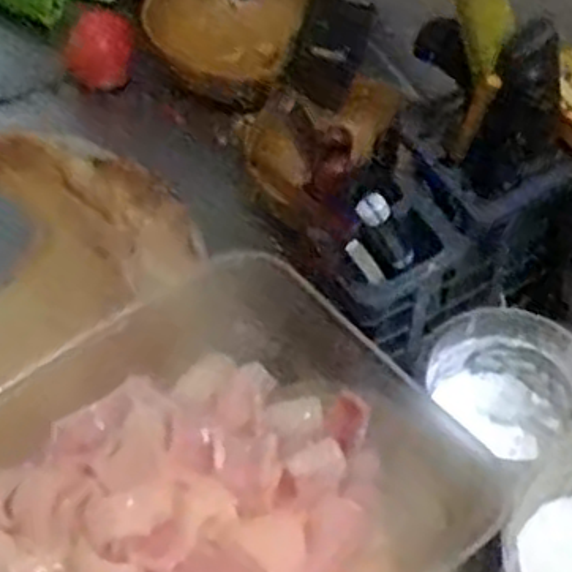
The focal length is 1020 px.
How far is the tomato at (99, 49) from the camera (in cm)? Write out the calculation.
Edges: (100, 7), (100, 92)
Physical size ~ 8.7 cm
Apparent size = 92 - 7 = 85 px
Depth = focal length * physical size / apparent size = 1020 * 8.7 / 85 = 104.4 cm
